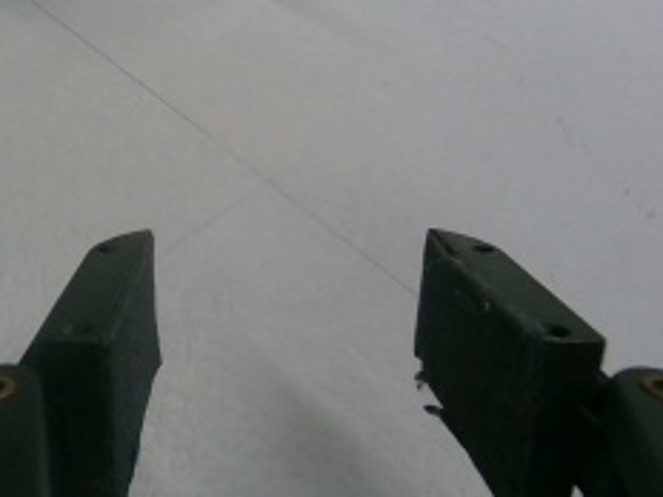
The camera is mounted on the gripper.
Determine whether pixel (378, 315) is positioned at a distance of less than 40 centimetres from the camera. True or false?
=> True
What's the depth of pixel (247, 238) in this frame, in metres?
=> 0.168 metres
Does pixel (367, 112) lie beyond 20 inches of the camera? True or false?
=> False
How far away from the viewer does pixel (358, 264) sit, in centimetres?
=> 16.7 centimetres
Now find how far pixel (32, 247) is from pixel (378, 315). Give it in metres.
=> 0.093 metres
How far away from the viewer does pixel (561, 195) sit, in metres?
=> 0.192 metres
